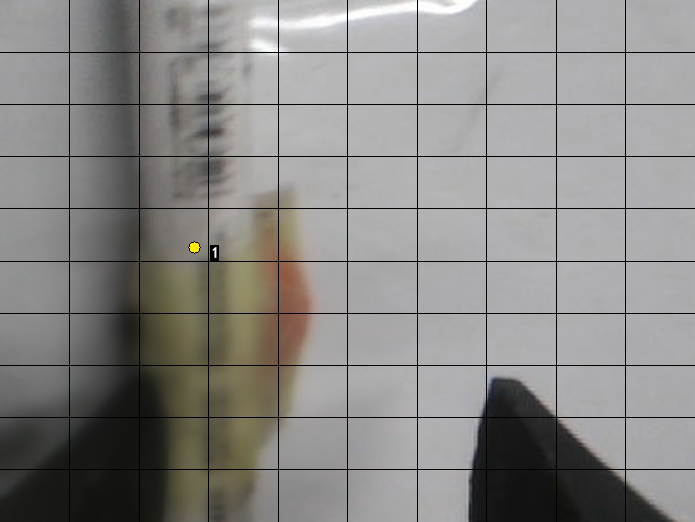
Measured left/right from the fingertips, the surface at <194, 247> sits 0.017 metres to the left.
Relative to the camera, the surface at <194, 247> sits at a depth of 0.111 metres.
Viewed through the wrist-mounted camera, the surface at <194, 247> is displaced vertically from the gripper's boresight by 0.026 metres up.
